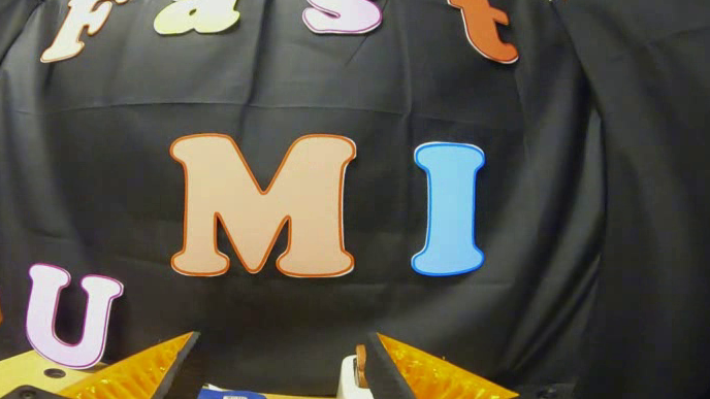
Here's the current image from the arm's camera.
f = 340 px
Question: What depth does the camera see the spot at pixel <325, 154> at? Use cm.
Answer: approx. 65.3 cm

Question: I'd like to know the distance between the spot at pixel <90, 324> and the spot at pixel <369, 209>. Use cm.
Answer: approx. 68.6 cm

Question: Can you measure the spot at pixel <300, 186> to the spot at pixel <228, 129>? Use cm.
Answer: approx. 20.3 cm

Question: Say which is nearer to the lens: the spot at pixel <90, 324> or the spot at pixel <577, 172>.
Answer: the spot at pixel <90, 324>

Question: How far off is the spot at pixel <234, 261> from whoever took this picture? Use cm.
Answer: approx. 62.4 cm

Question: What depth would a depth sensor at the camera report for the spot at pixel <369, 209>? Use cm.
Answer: approx. 66.4 cm

